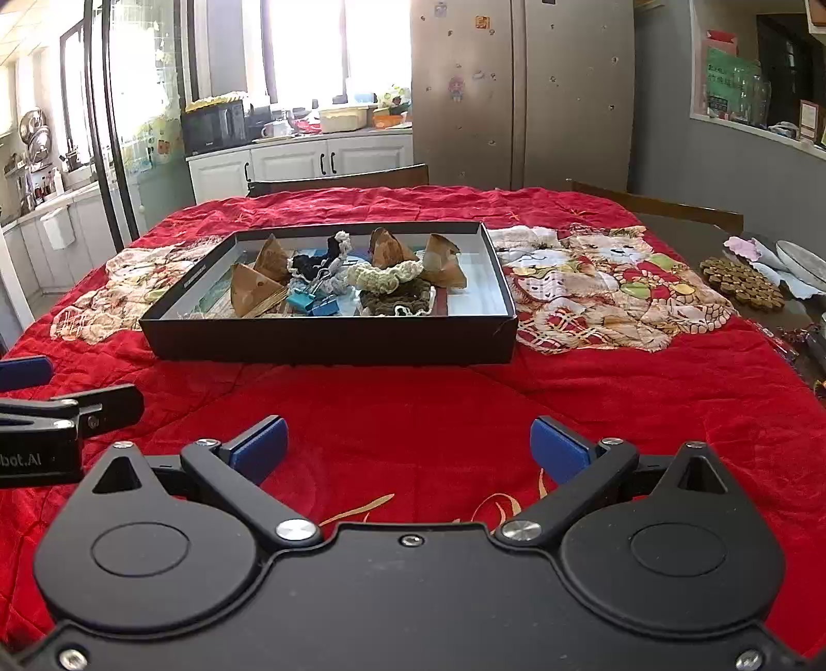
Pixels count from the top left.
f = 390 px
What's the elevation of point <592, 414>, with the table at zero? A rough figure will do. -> ~0 inches
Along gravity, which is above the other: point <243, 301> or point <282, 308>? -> point <243, 301>
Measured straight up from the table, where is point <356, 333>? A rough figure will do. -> ~1 inch
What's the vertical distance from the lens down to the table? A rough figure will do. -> ~7 inches
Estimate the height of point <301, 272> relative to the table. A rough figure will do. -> ~1 inch
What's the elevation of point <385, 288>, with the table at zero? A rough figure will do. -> ~1 inch
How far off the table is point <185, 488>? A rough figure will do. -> ~5 inches
